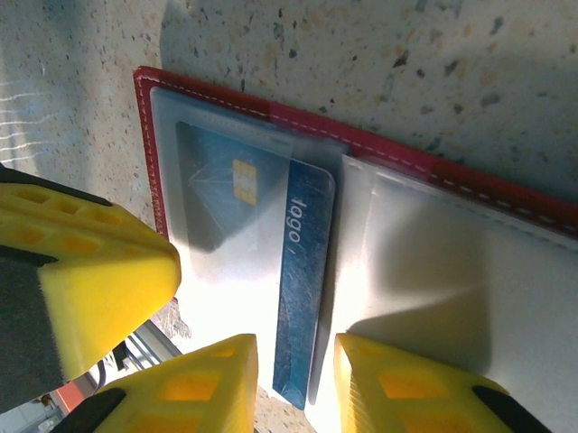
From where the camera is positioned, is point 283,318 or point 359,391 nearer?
point 359,391

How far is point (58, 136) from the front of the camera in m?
0.218

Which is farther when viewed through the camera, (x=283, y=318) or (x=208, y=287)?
(x=208, y=287)

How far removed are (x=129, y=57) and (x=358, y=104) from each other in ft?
0.316

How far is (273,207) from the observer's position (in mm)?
88

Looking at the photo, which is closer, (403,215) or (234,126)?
(403,215)

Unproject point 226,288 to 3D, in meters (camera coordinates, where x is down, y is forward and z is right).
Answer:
(0.023, 0.122, -0.022)

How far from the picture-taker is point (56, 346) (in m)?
0.090

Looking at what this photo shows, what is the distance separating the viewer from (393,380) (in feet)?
0.230

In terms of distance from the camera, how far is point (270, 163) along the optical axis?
3.30 inches

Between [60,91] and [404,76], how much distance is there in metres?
0.194

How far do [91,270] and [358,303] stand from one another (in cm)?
6.8

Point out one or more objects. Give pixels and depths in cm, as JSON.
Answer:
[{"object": "blue credit card", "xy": [302, 271], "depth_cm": 9.0}]

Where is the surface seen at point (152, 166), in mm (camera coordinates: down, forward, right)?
(-20, 132, -52)

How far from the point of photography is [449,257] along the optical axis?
0.065 meters

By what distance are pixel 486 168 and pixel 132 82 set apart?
0.125 m

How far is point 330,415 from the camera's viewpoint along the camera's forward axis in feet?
0.349

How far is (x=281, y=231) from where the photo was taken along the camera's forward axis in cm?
8.9
